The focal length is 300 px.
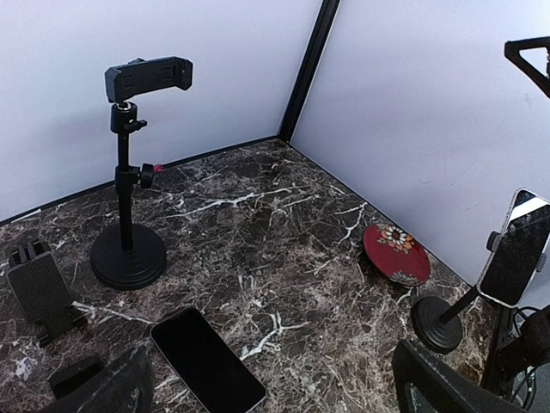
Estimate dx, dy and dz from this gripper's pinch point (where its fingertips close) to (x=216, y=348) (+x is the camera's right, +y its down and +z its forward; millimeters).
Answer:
(-63, 113, 226)

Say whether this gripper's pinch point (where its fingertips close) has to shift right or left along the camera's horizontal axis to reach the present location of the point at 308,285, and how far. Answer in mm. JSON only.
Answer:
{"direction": "right", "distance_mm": 59}

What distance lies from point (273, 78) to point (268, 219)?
368mm

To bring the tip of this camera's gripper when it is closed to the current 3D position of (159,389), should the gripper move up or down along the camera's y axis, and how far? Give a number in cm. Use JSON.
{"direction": "down", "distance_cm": 14.7}

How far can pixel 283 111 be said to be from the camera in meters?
0.79

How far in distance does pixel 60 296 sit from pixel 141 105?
344 millimetres

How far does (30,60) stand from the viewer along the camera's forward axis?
277mm

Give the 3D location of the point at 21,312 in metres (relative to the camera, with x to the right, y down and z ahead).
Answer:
(-0.315, 0.134, 0.267)

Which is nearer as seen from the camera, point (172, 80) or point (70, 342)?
point (172, 80)

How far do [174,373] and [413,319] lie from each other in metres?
0.38

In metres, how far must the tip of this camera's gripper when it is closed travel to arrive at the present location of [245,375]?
0.25

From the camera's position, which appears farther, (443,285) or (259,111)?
(259,111)

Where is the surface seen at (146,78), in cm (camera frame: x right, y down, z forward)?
(-10.2, -10.8, 21.7)

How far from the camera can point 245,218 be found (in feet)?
1.69

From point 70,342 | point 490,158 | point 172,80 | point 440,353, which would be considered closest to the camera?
point 172,80

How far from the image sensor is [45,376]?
0.746 feet

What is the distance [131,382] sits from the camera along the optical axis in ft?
0.25

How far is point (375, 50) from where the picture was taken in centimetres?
58.9

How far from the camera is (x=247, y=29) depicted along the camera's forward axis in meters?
0.52

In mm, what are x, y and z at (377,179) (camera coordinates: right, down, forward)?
(275, -71, 702)

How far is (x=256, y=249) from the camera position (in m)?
0.47

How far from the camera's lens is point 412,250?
21.79 inches

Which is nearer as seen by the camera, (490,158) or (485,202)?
(490,158)

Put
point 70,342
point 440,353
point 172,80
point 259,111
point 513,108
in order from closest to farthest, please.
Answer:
point 172,80 → point 70,342 → point 440,353 → point 513,108 → point 259,111

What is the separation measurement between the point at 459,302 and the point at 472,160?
314mm

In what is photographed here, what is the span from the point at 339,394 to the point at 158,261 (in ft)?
0.97

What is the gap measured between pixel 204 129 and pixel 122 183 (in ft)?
1.16
